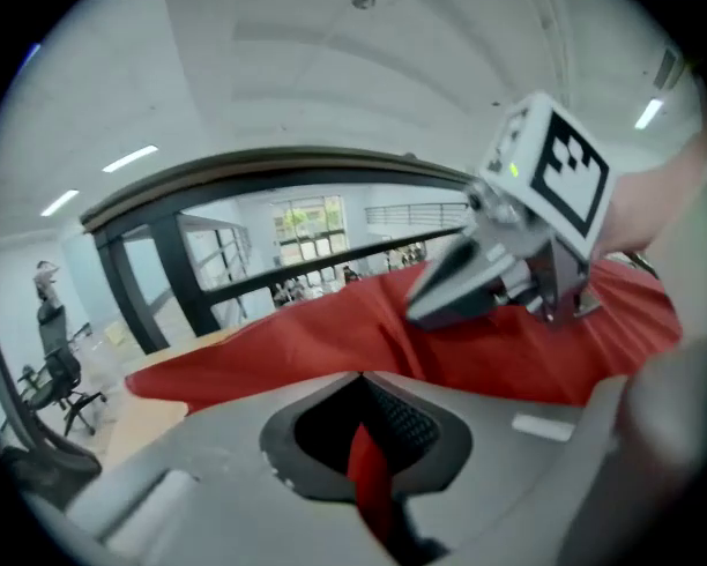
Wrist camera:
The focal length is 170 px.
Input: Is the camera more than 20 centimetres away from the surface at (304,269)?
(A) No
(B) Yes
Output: (B)
